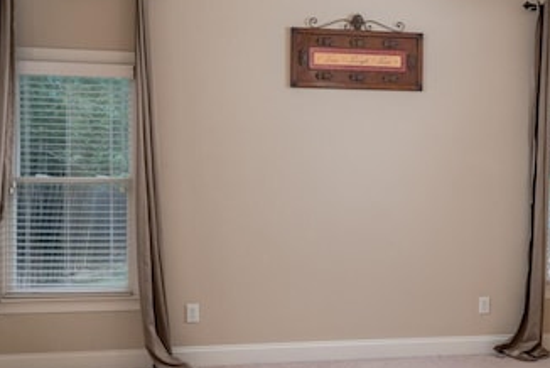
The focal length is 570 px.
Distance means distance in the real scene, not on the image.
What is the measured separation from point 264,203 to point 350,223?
62 cm

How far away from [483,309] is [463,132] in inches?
51.7

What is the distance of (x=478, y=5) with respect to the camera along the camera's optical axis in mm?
4033

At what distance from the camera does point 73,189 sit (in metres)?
4.00

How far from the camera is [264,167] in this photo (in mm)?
3999

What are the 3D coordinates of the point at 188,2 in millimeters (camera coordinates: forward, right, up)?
(3968, -574, 1228)

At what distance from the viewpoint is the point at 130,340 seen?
13.1ft

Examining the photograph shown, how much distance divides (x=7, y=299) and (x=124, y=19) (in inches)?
78.0

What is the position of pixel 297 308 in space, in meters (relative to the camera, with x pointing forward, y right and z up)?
(4.01, 0.17, -0.87)

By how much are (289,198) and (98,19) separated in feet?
5.70

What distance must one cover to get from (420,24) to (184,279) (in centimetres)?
245

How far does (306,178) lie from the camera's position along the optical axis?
13.2ft

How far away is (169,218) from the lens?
3.98m

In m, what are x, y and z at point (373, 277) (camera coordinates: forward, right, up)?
(4.03, 0.71, -0.67)

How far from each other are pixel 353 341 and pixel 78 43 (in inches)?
109

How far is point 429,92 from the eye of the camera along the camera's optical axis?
4.03m

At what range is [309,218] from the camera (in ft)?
13.2

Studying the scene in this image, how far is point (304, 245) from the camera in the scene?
4.02 metres
